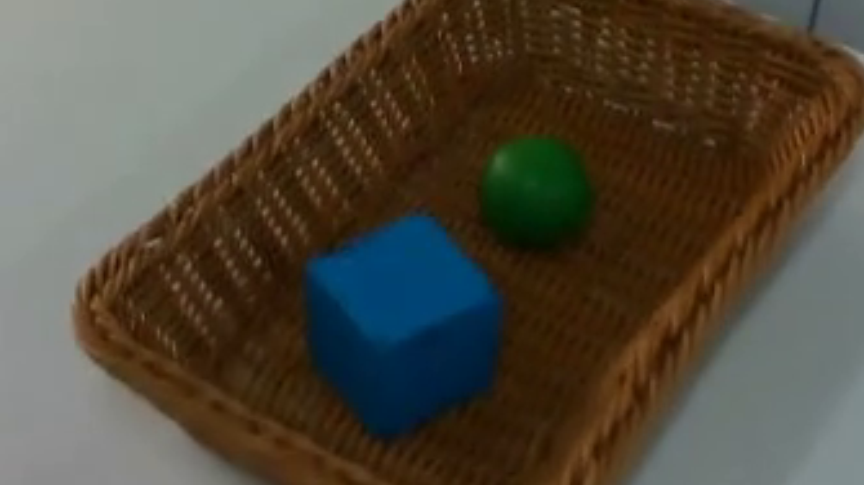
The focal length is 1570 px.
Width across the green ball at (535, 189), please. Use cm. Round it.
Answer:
It's about 4 cm across.
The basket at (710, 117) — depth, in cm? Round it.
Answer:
The depth is 67 cm.
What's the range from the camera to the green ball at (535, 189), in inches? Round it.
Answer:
That's 24 in.
